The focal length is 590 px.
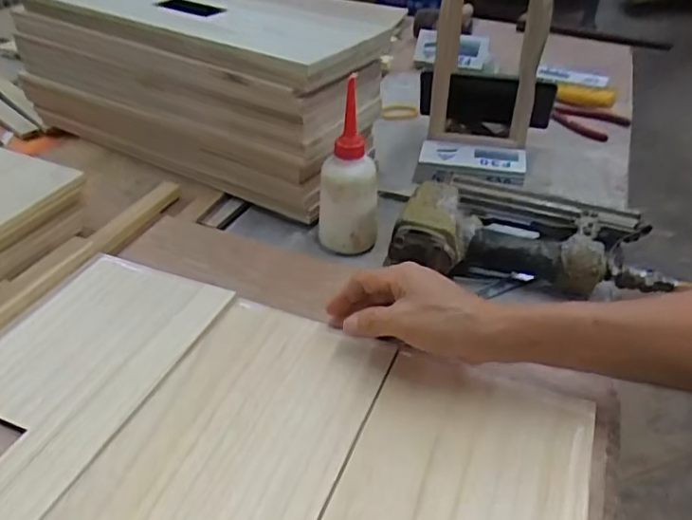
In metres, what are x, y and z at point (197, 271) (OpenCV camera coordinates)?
(-0.141, 0.011, 0.558)

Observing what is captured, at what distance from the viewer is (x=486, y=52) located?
1.045 metres

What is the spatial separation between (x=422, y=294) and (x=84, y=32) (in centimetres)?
54.7

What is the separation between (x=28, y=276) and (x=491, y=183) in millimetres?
481

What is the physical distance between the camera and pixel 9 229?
0.517 metres

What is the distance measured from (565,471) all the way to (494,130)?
491 millimetres

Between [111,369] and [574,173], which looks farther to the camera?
[574,173]

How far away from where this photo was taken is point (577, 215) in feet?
1.997

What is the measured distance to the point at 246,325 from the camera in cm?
49.9

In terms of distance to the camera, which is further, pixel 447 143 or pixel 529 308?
pixel 447 143

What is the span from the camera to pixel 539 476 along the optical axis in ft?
1.298

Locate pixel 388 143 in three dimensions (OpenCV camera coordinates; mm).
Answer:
(61, -167, 845)

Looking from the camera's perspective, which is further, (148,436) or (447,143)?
(447,143)

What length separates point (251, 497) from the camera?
0.372m

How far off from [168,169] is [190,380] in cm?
35.6

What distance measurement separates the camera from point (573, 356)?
0.402 m

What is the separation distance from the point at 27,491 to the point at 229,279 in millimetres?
241

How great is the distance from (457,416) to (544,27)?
45.4 cm

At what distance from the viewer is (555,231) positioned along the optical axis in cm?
61.2

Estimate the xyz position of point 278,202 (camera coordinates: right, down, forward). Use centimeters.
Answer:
(-7.5, -6.3, 64.8)

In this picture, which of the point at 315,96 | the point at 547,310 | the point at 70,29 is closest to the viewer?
the point at 547,310

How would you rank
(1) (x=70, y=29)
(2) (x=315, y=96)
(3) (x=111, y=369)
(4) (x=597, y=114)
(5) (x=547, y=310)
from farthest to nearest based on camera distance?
(4) (x=597, y=114) > (1) (x=70, y=29) > (2) (x=315, y=96) > (3) (x=111, y=369) > (5) (x=547, y=310)

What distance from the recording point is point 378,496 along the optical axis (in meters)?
0.376
